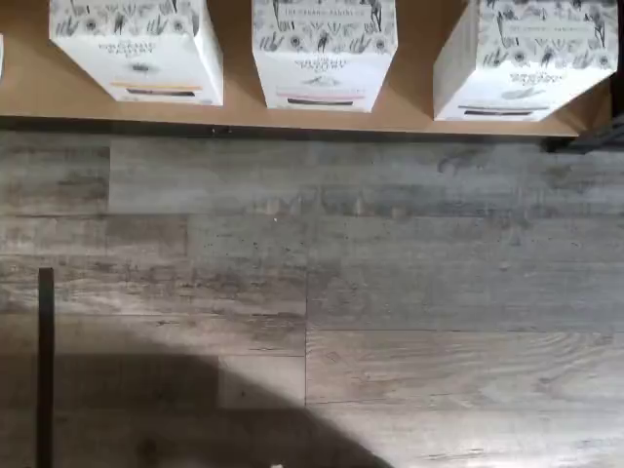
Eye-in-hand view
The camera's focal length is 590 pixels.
**Give the depth of the surface at [35, 204] relative to the camera.**
~72.8 cm.

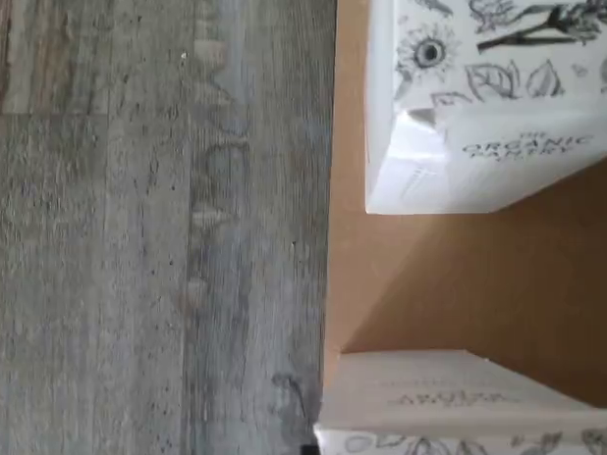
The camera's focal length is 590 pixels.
**Give the depth of the surface at [316, 76] relative to the camera.**
~39.0 cm.

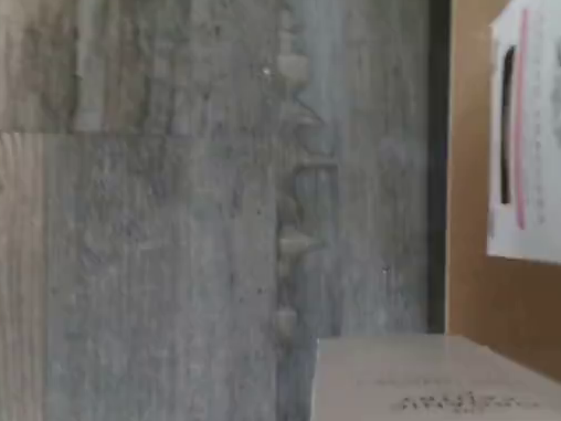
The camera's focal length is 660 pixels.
**Give the depth of the surface at [445, 114] relative to the camera.**
~41.3 cm.

